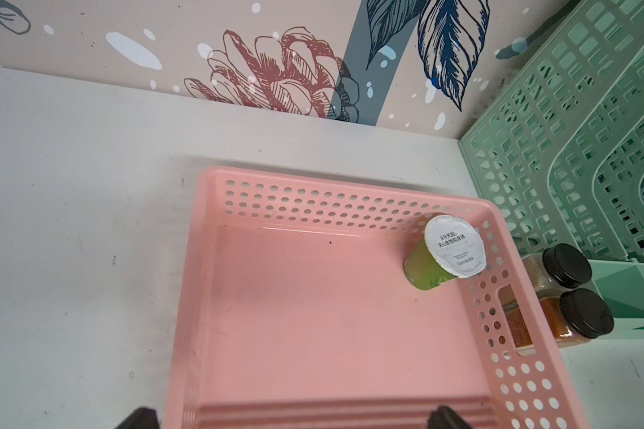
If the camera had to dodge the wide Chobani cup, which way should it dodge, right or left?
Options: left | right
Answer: left
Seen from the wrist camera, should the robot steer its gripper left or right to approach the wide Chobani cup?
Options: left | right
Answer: right
